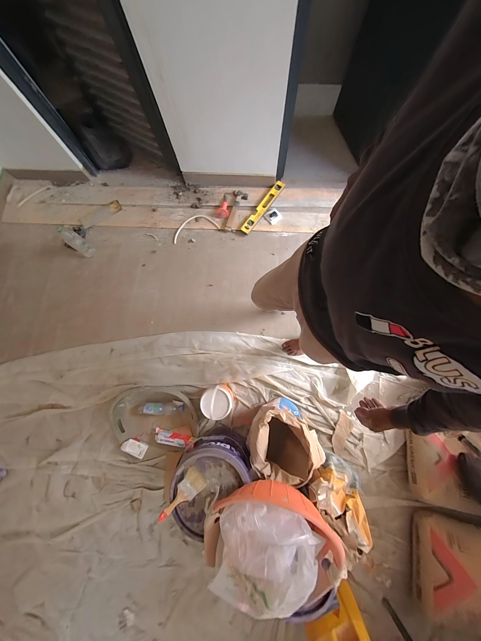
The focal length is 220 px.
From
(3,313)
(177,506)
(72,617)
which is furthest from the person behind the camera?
(3,313)

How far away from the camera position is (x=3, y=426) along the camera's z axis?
122.2 centimetres

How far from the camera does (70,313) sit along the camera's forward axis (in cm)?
135.6

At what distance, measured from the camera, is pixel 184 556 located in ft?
3.59

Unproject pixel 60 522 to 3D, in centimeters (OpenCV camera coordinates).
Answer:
(-93.0, 104.0, 113.4)

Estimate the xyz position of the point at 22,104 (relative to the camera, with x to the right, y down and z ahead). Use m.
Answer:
(-1.099, -1.090, 1.111)

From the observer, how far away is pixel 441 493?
94.5cm

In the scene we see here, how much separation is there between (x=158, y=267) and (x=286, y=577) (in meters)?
1.49

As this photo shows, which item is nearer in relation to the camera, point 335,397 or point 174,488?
point 174,488

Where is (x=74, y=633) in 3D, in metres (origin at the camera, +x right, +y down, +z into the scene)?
(-0.772, 1.456, 1.021)

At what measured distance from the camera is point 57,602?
3.479 ft

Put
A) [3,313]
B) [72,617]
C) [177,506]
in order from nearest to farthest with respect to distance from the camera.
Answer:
[177,506] < [72,617] < [3,313]

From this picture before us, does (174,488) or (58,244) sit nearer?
(174,488)

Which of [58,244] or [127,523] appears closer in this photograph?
[127,523]

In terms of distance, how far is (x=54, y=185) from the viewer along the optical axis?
5.053 feet

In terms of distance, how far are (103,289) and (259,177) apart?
1245 mm

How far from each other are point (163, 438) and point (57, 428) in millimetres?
609

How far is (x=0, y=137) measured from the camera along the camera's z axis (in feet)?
4.16

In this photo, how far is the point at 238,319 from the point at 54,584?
1597 mm

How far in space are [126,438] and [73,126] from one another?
182.1cm

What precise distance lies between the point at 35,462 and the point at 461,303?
1.81 metres

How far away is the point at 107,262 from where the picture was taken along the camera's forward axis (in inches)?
56.28

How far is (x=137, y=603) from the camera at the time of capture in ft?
3.43
